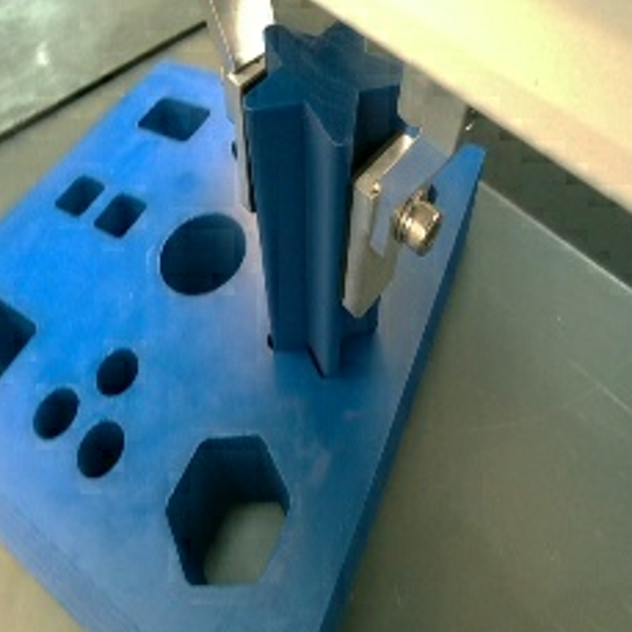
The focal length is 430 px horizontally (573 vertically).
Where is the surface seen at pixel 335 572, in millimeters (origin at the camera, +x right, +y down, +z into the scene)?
(6, 61, 137)

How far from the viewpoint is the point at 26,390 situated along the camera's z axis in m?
0.176

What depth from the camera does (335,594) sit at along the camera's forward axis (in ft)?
0.454

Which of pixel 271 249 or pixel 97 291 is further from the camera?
pixel 97 291

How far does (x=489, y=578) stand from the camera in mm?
180

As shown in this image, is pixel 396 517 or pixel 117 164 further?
pixel 117 164

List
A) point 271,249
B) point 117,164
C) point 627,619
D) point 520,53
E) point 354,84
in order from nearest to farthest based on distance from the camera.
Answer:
1. point 520,53
2. point 354,84
3. point 271,249
4. point 627,619
5. point 117,164

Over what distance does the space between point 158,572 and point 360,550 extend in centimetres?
7.4

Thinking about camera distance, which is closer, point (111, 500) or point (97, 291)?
point (111, 500)

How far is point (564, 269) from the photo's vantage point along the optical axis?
0.843ft

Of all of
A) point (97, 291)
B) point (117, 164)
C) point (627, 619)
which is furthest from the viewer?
point (117, 164)

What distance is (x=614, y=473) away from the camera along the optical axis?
7.80 inches

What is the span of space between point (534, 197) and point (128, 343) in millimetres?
245

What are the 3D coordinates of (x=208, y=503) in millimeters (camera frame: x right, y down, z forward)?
(-46, 60, 180)

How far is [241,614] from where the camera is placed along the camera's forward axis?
5.22 inches

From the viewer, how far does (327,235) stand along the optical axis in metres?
0.128

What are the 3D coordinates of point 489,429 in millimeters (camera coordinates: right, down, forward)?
(84, 41, 211)

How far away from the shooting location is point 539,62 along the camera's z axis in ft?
0.215

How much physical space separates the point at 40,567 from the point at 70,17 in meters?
0.392

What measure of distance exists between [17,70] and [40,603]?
351 millimetres

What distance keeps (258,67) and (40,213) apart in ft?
0.561

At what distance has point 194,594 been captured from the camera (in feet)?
0.445

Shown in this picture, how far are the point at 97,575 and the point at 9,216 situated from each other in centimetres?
17.3
